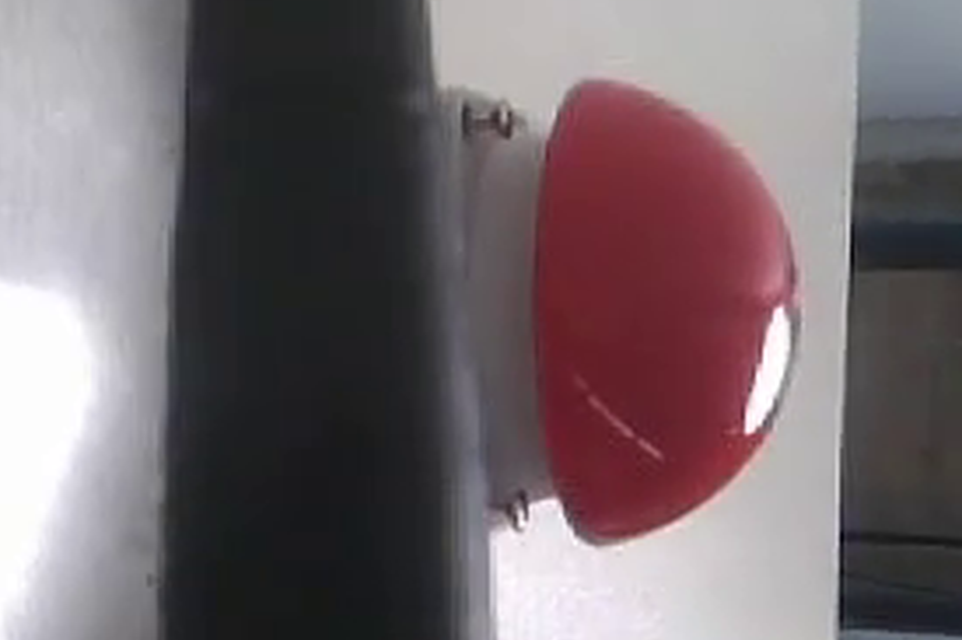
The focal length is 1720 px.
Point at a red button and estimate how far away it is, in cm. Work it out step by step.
Pixel: (666, 260)
Edges: (666, 103), (666, 522)
Apparent size = 522 - 103 = 419 px
Physical size ≈ 7.8 cm
Distance from the camera = focal length * physical size / apparent size = 1720 * 7.8 / 419 = 32.0 cm
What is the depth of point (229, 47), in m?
0.117
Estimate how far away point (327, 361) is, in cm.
10.5
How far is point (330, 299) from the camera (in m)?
0.107
